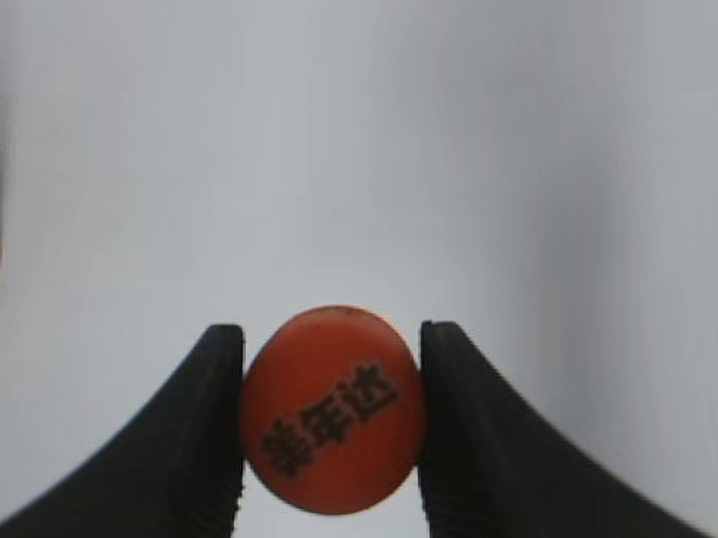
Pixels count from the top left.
Estimate the camera's range to the spot at (262,438). Give it in mm. Format: JSON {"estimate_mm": 108}
Estimate the camera's range to the spot at (636,406). Give it in mm. Format: JSON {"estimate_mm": 340}
Estimate the camera's range to the spot at (406,281). Give it in mm. Format: JSON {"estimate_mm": 347}
Estimate the camera's range to the spot at (30,468). Give it in mm. Format: JSON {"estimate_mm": 366}
Estimate the camera's range to the spot at (314,425). Give it in mm. Format: JSON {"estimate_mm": 106}
Estimate the camera's range to the spot at (521,221). Give it in mm. Format: JSON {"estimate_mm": 342}
What distance separates the spot at (581,462) from the camera, in mm? Format: JSON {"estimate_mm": 82}
